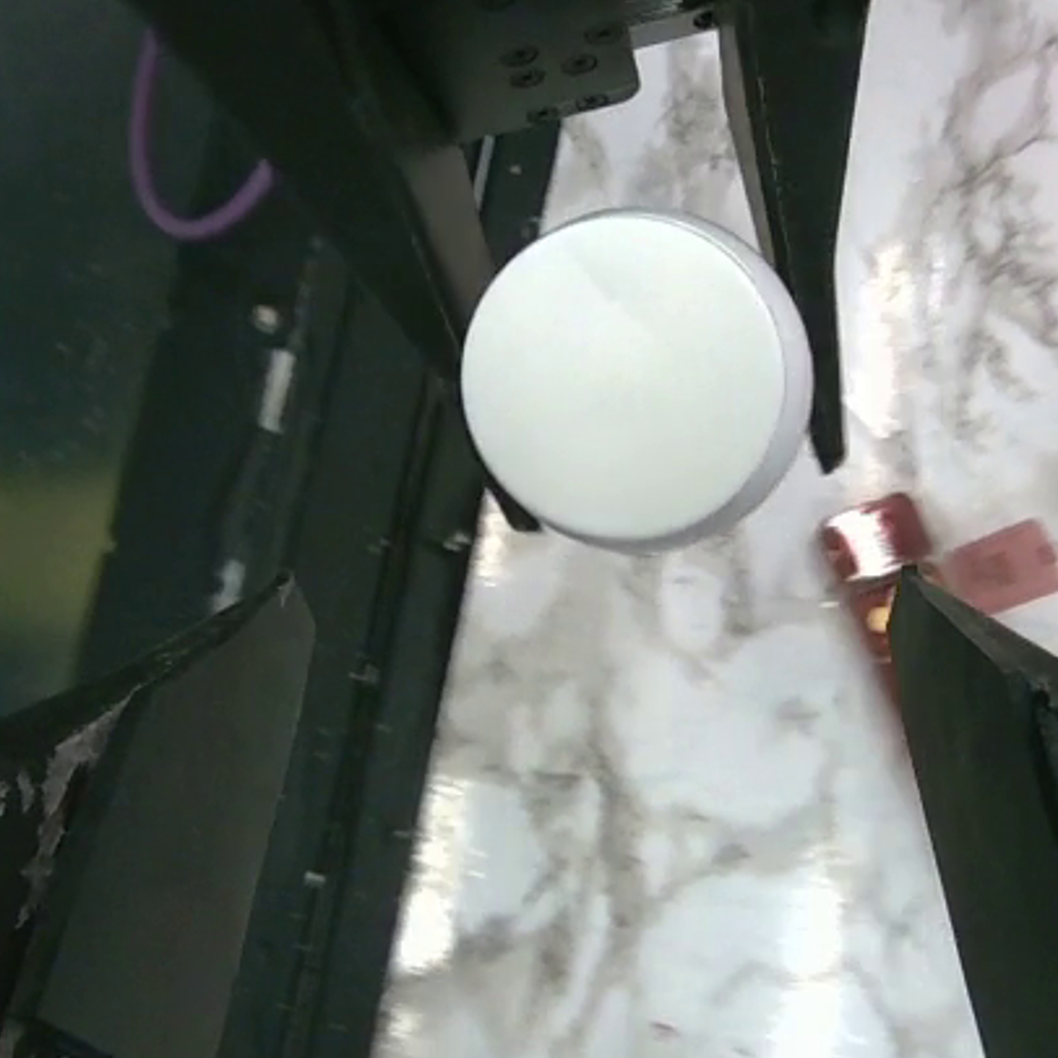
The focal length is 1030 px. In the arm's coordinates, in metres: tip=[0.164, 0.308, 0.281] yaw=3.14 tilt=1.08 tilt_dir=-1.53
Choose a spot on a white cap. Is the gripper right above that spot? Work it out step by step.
White cap: pixel (639, 353)
Where the gripper would land: (675, 666)
Error right in the picture ≈ 0.010 m, ignoring height (the point only appears left of the landing spot because of the viewpoint)
Error up in the picture ≈ 0.027 m
Picture right, in the arm's axes = (cos(yaw), sin(yaw)) = (cos(3.14), sin(3.14)) = (-1.000, 0.002)
Picture up, in the arm's axes = (-sin(yaw), cos(yaw)) = (-0.002, -1.000)
Move = error right · picture right + error up · picture up = 0.010 · (-1.000, 0.002) + 0.027 · (-0.002, -1.000) = (-0.010, -0.027) m
Target = tip + move = (0.164, 0.308) + (-0.010, -0.027) = (0.154, 0.281) m
Length of the move = √((-0.010)² + (-0.027)²) = 0.029 m
Lined up (within 0.02 m)? 0.029 ≥ 0.02, so no
